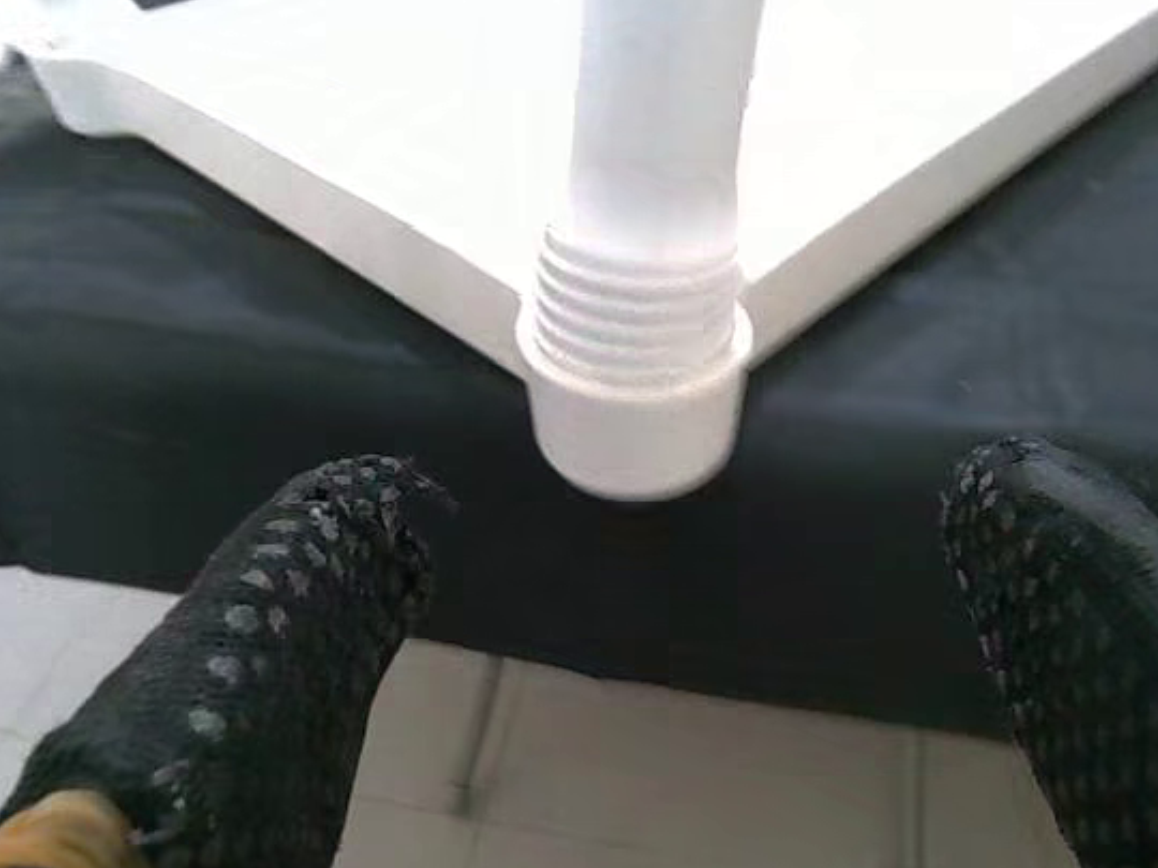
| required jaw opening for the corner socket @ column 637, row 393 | 5 centimeters. |
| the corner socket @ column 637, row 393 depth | 20 centimeters. |
